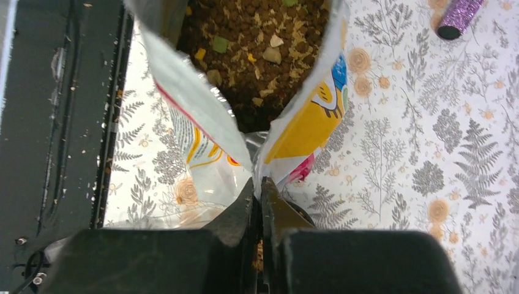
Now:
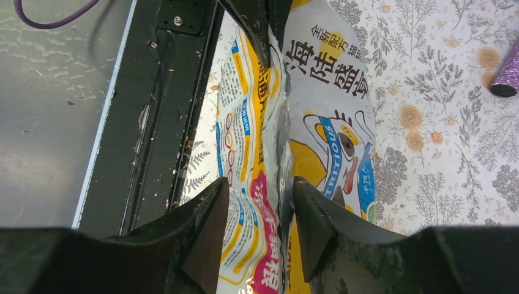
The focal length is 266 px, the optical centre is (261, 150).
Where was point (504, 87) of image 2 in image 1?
[450, 29]
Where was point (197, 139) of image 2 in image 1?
[127, 88]
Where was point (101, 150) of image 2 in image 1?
[8, 103]
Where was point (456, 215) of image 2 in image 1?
[399, 159]
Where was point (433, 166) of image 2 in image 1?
[379, 112]
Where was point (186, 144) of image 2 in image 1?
[116, 94]
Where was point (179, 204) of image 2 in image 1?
[112, 160]
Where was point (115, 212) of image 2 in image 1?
[37, 173]
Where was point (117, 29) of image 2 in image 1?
out of view
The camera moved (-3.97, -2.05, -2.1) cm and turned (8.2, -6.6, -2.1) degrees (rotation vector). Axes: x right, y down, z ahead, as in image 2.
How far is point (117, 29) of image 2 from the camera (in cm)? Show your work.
Match in image 1: out of view, so can't triangulate
Estimated depth ≈ 41.8 cm
